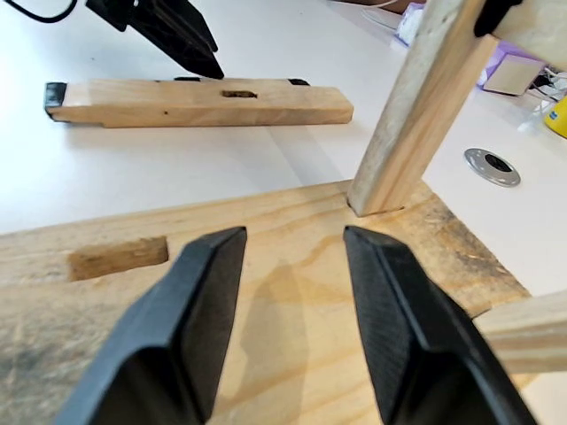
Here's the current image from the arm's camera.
By my estimate, the spot at 195,120 is 22.4 cm from the camera.
The image puts the spot at 283,317 at a depth of 11.8 cm.
The camera sees the spot at 408,191 at a depth of 17.1 cm.
The additional distance from the camera to the spot at 317,219, beyond the spot at 159,235, is 2.7 cm.
